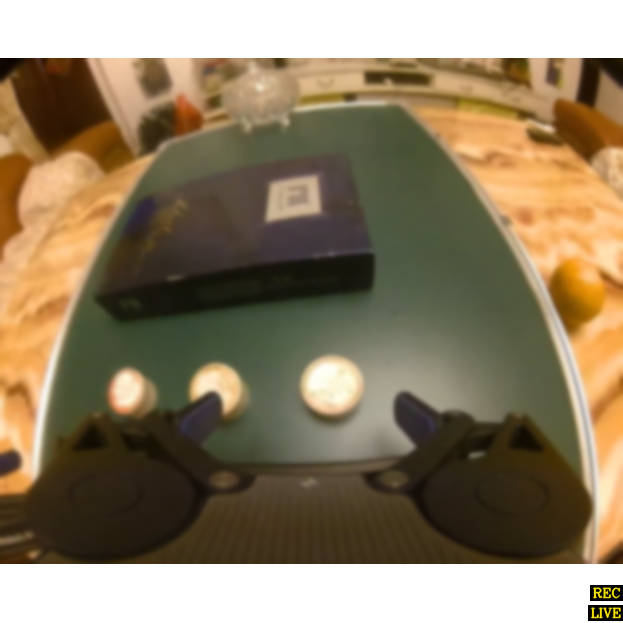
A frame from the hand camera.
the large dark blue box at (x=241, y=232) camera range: 23.4 centimeters
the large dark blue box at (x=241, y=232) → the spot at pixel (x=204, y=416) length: 17.2 centimeters
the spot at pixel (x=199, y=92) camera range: 132.4 centimeters
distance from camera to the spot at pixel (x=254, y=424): 20.2 centimeters
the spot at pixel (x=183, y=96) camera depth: 131.7 centimeters
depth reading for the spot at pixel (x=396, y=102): 48.5 centimeters
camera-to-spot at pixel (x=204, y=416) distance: 10.9 centimeters
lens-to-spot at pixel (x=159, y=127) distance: 141.2 centimeters
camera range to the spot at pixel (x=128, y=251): 25.3 centimeters
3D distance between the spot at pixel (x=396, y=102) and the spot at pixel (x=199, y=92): 159.3 centimeters
